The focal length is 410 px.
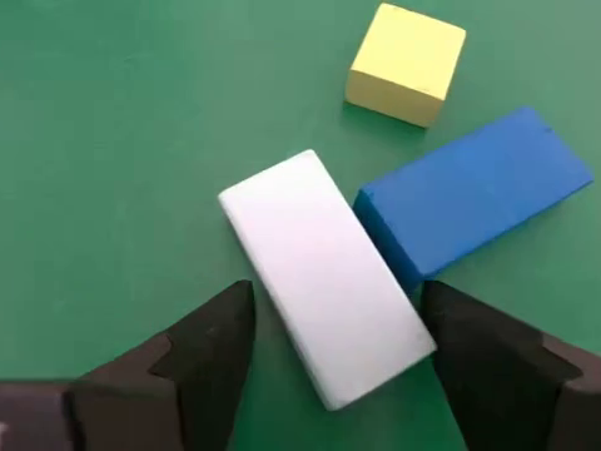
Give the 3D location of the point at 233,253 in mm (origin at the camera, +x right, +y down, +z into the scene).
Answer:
(-17, 7, 105)

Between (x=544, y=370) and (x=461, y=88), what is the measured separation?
95mm

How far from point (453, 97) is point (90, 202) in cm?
11.1

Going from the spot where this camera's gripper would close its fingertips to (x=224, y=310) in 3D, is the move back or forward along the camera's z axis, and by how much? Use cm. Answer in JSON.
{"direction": "back", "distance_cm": 2.6}

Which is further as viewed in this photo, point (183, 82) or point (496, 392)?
point (183, 82)

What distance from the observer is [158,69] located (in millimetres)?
124

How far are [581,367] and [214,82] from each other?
114 millimetres

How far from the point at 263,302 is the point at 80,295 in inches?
1.78

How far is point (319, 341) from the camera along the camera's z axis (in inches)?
3.42

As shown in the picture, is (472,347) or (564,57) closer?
(472,347)

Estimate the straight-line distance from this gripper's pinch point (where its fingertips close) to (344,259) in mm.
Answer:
20

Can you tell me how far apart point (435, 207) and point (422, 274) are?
17mm

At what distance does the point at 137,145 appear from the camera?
0.114 m

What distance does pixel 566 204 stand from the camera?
0.116 metres

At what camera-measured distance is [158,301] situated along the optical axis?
99 mm

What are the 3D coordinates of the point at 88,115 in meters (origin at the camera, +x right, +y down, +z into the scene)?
(-0.062, -0.032, 0.116)

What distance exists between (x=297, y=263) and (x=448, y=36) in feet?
0.260

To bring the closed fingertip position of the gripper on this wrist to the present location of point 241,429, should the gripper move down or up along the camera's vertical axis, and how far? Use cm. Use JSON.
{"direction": "down", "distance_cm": 2.8}

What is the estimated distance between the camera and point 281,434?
92 mm

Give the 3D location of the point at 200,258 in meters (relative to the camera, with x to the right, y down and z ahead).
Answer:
(-0.026, 0.009, 0.103)

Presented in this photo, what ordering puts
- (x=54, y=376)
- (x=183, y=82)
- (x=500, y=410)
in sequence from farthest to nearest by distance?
(x=183, y=82) > (x=54, y=376) > (x=500, y=410)

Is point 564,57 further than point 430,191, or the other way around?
point 564,57

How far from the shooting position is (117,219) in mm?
106

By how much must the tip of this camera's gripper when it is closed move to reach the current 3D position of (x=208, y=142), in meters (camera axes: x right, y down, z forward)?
(-0.036, -0.043, 0.006)

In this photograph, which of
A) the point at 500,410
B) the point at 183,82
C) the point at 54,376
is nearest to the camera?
the point at 500,410

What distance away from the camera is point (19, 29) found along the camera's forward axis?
0.126 m

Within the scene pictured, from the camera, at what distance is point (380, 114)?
0.123 m
